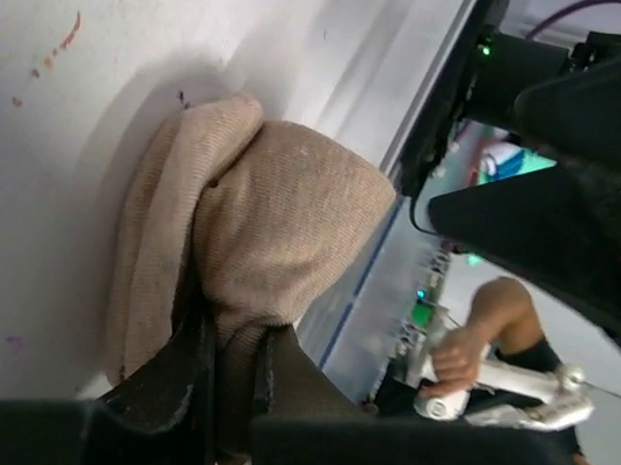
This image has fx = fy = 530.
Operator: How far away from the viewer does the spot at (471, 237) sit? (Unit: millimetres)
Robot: 192 millimetres
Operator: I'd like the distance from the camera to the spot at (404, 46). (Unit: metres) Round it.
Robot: 0.26 metres
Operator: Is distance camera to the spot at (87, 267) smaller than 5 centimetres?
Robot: no
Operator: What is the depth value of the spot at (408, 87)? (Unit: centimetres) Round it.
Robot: 31 centimetres
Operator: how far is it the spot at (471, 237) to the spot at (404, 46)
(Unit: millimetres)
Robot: 118 millimetres
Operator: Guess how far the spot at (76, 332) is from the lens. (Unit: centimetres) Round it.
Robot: 11 centimetres
